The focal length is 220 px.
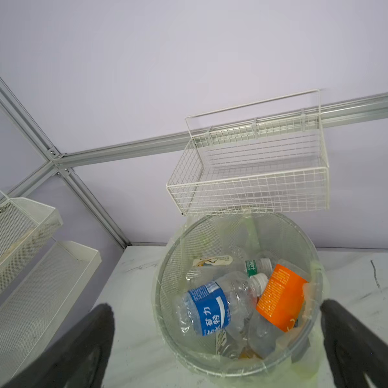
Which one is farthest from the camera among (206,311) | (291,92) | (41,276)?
(41,276)

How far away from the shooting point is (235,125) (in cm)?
44.8

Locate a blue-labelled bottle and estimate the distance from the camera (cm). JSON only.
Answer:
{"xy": [209, 310], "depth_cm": 31.7}

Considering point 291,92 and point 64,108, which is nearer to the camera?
point 291,92

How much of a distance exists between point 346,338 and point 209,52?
0.422 meters

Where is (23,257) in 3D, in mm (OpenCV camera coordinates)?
(-371, 130, 520)

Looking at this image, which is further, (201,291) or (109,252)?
(109,252)

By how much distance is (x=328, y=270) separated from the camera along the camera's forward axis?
0.554 metres

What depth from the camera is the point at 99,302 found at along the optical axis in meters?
0.780

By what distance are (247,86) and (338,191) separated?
31.7 cm

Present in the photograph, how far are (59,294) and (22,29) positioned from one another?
2.093ft

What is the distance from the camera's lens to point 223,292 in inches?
13.08

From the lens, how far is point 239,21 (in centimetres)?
33.7

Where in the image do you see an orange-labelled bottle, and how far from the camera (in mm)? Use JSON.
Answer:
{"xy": [279, 295], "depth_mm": 318}

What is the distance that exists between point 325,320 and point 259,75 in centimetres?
39.0

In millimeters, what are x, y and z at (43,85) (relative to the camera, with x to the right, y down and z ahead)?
(-365, -251, 567)

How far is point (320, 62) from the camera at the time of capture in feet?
1.098

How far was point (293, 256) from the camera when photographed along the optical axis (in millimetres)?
374

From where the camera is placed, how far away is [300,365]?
26.9 centimetres
